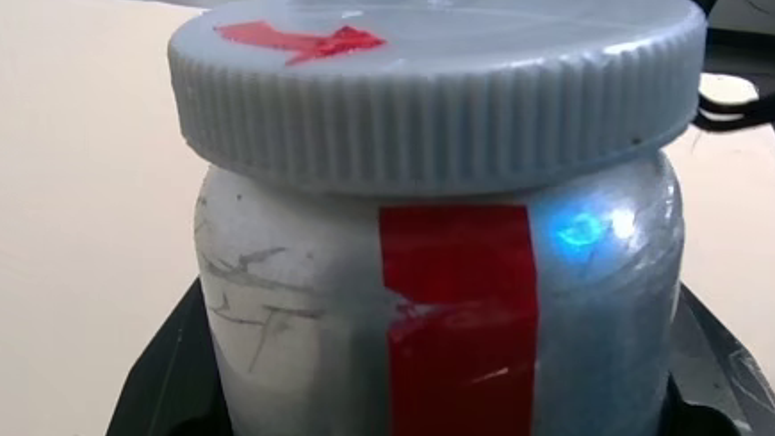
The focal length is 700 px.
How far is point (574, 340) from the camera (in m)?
0.070
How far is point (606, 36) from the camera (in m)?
0.066
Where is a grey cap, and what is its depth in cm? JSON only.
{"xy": [435, 72], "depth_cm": 6.0}
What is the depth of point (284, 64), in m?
0.064
